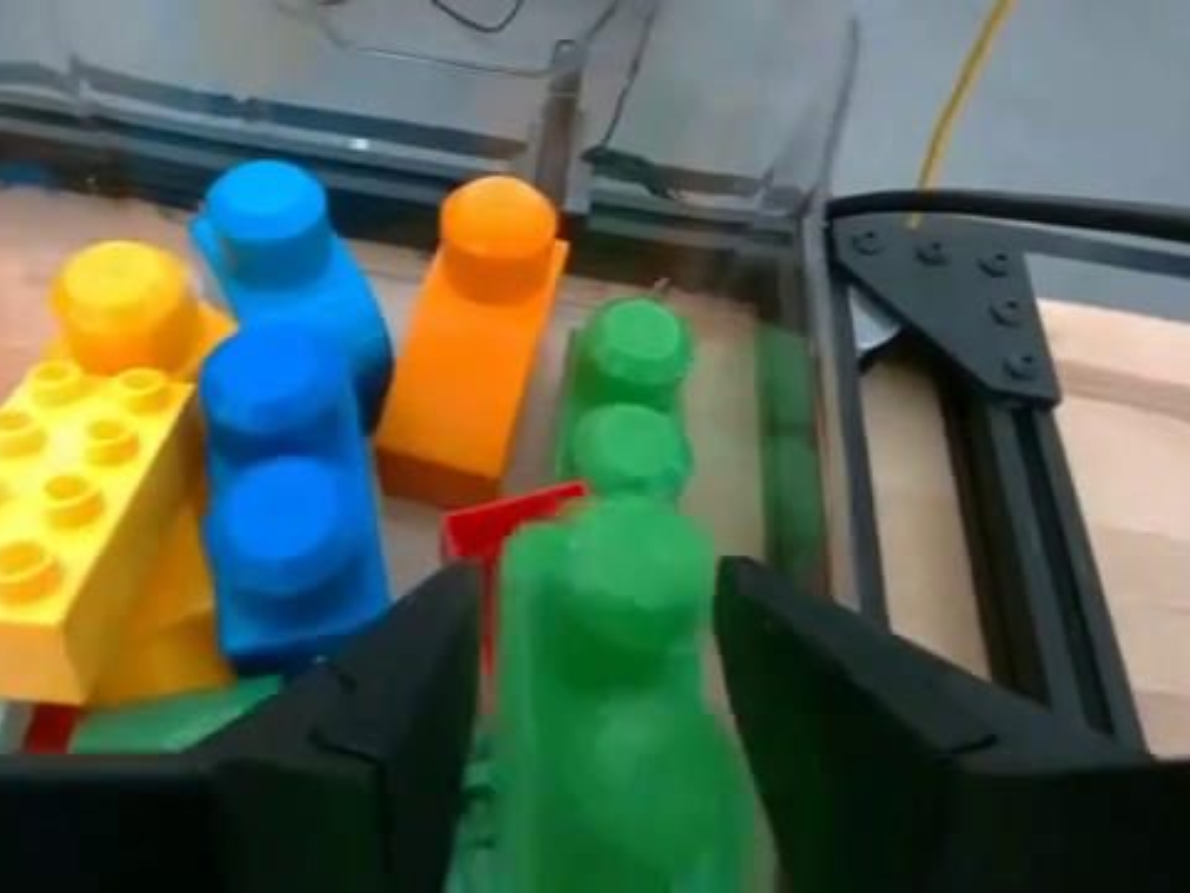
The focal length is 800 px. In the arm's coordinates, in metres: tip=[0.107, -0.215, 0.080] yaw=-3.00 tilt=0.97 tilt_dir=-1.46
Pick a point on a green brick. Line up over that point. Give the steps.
Green brick: pixel (608, 621)
Spot straight below the gripper: (592, 604)
Gap right in the image ≈ 0.003 m
Gap up in the image ≈ -0.002 m
Image right, in the arm's axes = (cos(yaw), sin(yaw)) = (cos(-3.00), sin(-3.00)) = (-0.990, -0.141)
Image up, in the arm's axes = (-sin(yaw), cos(yaw)) = (0.141, -0.990)
Move = gap right × image right + gap up × image up = 0.003 × (-0.990, -0.141) + (-0.002) × (0.141, -0.990) = (-0.003, 0.002) m
New position = tip + move = (0.107, -0.215) + (-0.003, 0.002) = (0.104, -0.213) m
Length of the move = √((-0.003)² + 0.002²) = 0.004 m
Lined up before moving (within 0.02 m)? 0.004 < 0.02, so yes
